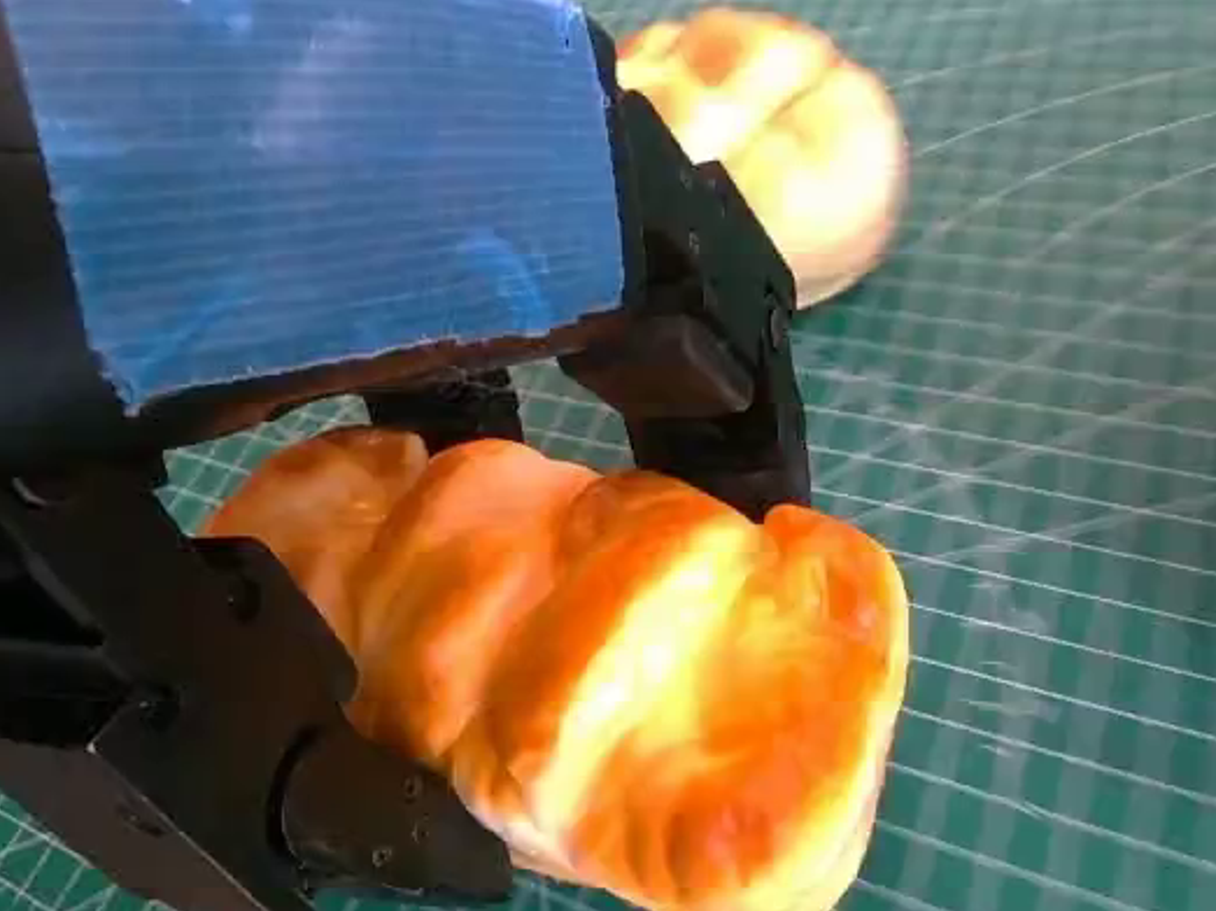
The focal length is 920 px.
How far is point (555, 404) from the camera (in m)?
0.212
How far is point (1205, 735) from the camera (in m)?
0.139
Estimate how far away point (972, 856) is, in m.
0.138
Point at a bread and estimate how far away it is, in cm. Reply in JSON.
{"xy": [751, 92], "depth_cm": 18.8}
